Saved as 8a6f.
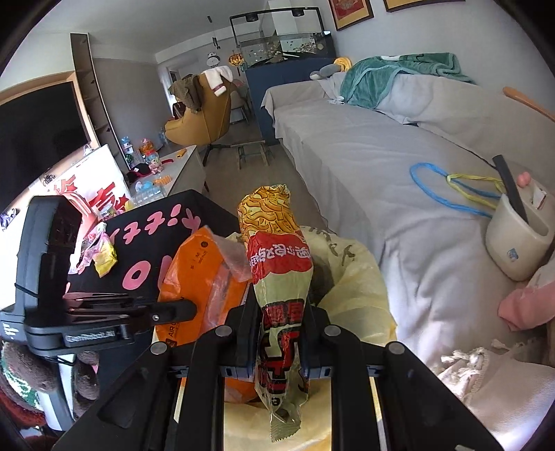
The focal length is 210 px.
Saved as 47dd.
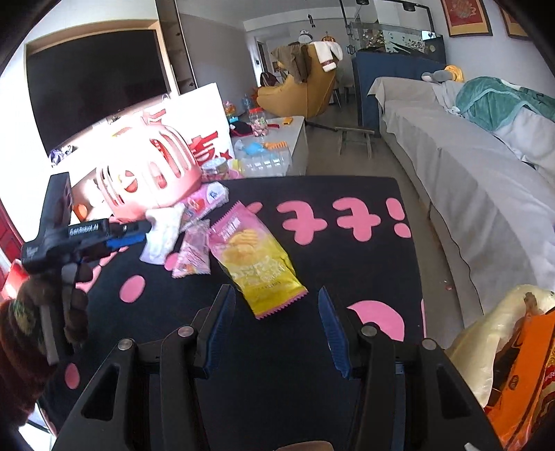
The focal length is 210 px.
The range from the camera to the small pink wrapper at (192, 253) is 214 mm.
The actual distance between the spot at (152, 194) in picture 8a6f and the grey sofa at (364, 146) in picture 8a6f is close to 815 mm.
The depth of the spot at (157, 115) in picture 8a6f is 3676 mm.
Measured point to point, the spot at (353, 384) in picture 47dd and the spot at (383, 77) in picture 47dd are 2064 mm apart.
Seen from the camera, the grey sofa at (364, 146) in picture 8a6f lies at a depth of 628 mm.
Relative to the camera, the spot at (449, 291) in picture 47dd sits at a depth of 578 mm.
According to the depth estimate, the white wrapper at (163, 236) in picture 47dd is 233 mm from the camera.
